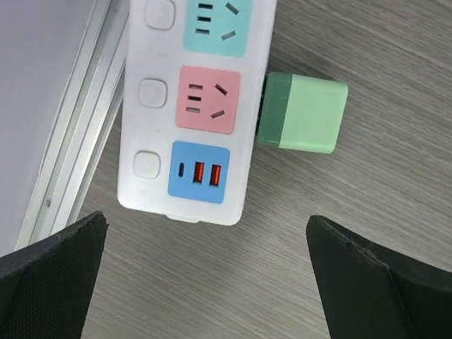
If a robot wrongly reported which side of the green plug the power strip is on, what did it report, left or right?
right
Should a person facing the camera turn right to look at the green plug?
no
